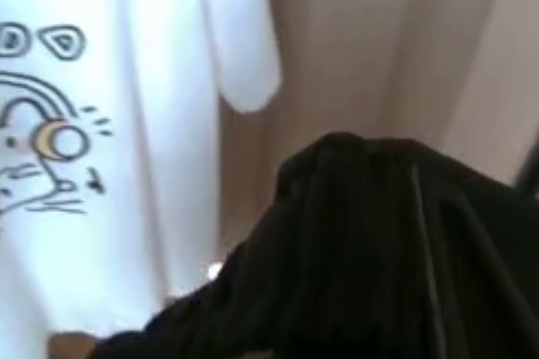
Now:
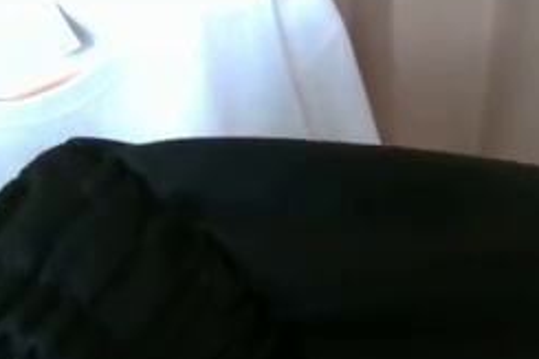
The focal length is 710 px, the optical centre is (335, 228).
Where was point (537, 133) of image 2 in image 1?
[449, 66]
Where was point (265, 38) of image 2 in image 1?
out of view
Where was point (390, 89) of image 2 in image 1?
out of view
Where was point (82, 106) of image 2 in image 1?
out of view
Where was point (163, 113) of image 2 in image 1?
out of view
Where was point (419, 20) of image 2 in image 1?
out of view
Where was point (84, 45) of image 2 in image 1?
out of view
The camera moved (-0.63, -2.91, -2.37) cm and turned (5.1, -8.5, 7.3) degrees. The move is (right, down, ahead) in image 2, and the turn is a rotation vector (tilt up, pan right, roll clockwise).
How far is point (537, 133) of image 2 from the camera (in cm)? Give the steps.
Match in image 1: (449, 66)
Lens distortion: small
Without the rotation = (449, 66) rotated by (-5.1, 8.5, -7.3) degrees = (539, 107)
Disparity in y = 107 - 133 = -26 px
Pixels from centre = 107 - 228 = -121 px
Depth = (focal length · move down - pixels from centre · move ahead) / disparity = (710 · (-2.91) - (-121) · (-2.37)) / (-26) = (-2066.1 - 286.77) / (-26) = -2352.87 / (-26) = 90.5 cm
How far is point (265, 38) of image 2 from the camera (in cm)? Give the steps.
Match in image 1: out of view, so can't triangulate
Depth ≈ 57.5 cm
